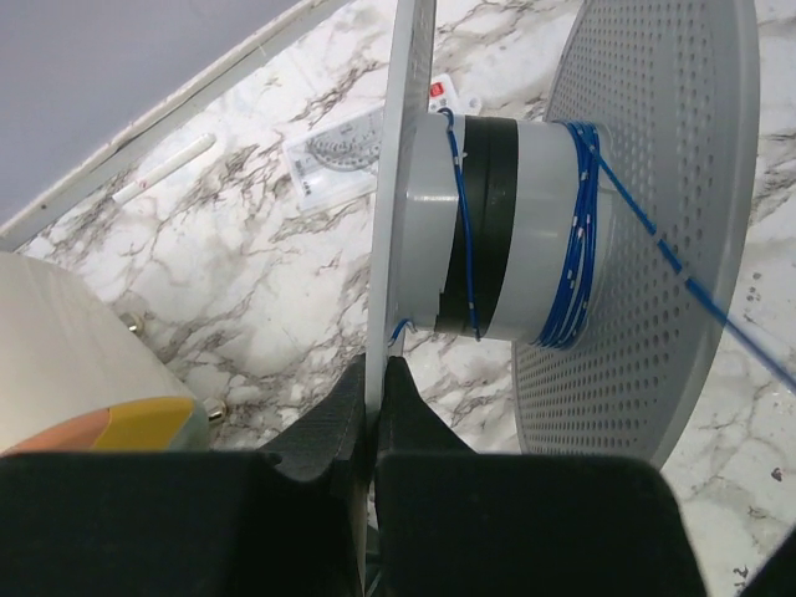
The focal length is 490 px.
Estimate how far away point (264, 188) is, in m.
0.483
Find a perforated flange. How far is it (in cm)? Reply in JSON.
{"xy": [659, 187], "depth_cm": 11.6}
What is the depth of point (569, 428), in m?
0.162
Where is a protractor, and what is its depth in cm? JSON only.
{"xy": [336, 149], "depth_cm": 46.8}
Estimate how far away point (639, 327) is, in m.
0.122
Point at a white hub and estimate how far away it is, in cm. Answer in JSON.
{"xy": [535, 236], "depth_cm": 14.7}
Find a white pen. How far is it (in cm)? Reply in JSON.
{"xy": [162, 172], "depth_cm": 50.3}
